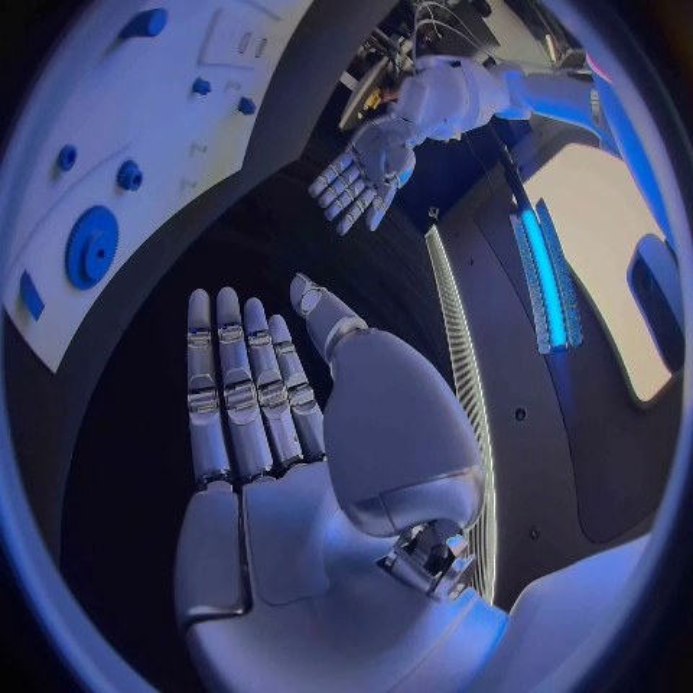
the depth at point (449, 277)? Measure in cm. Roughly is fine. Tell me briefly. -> The camera sees point (449, 277) at a depth of 189 cm.
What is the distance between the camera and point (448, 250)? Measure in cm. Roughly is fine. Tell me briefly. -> The camera sees point (448, 250) at a depth of 205 cm.
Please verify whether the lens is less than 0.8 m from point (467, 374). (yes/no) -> No.
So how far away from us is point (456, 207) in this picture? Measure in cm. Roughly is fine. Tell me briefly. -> From the lens, point (456, 207) is about 212 cm away.
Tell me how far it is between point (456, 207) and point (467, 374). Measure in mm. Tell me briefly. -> Point (456, 207) and point (467, 374) are 2002 mm apart.
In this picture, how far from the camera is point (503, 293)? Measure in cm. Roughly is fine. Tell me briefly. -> In camera coordinates, point (503, 293) has a depth of 130 cm.
